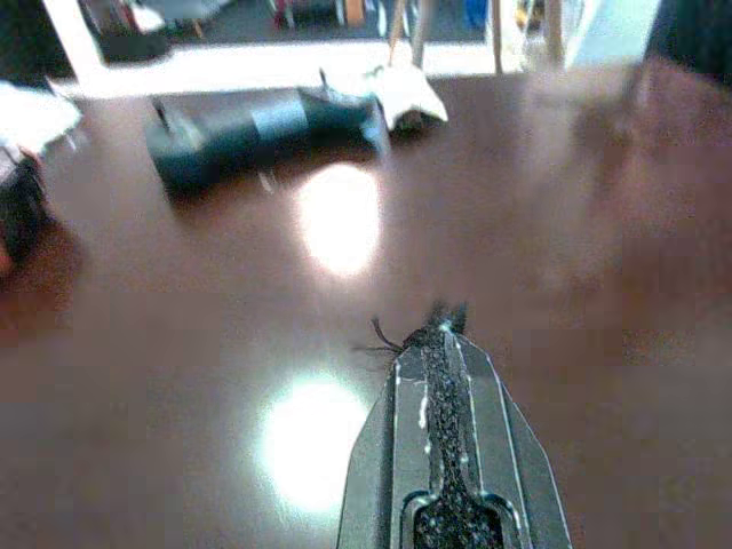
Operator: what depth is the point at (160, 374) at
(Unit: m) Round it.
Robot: I'd say 0.21 m.
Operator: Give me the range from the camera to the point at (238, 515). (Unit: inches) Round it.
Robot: Around 7 in.
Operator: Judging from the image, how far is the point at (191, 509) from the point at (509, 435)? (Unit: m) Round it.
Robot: Around 0.14 m.
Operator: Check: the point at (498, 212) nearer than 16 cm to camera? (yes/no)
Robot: No
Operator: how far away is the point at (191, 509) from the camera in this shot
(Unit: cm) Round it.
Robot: About 17 cm from the camera.
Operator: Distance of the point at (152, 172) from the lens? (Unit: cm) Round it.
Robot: Roughly 37 cm from the viewpoint.
